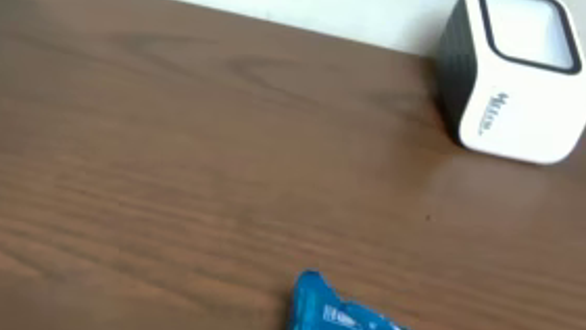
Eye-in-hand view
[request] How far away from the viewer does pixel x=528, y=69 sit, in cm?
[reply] 48.4 centimetres.
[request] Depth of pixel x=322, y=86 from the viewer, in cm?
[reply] 52.8 centimetres.
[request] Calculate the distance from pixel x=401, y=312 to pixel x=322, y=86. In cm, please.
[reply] 22.5 centimetres.
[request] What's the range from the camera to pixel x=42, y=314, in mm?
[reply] 276 millimetres.
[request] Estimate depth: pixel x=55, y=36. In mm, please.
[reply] 475 millimetres.
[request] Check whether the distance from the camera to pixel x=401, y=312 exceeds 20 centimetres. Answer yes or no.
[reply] Yes.
